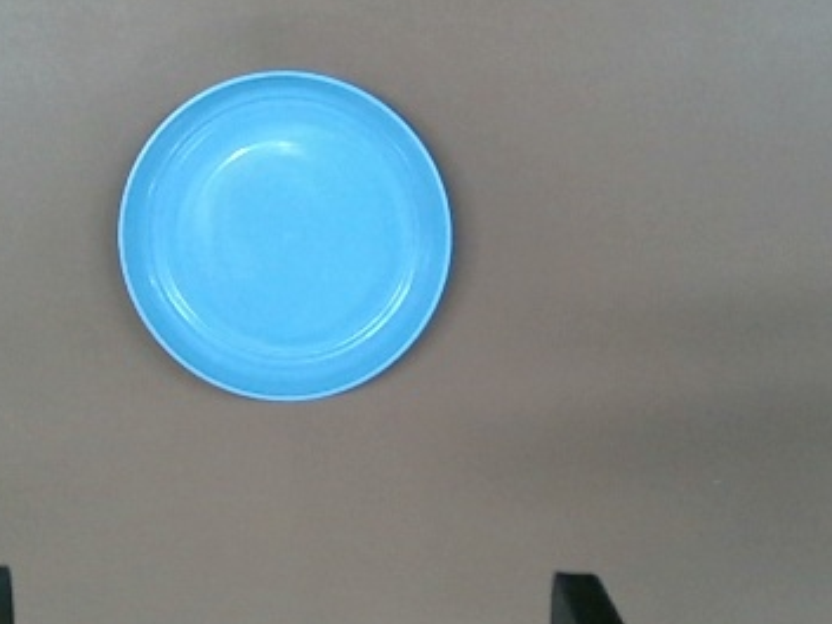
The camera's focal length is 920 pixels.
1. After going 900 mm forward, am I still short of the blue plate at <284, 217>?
no
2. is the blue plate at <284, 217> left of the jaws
yes
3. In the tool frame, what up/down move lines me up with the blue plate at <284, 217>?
38 mm up
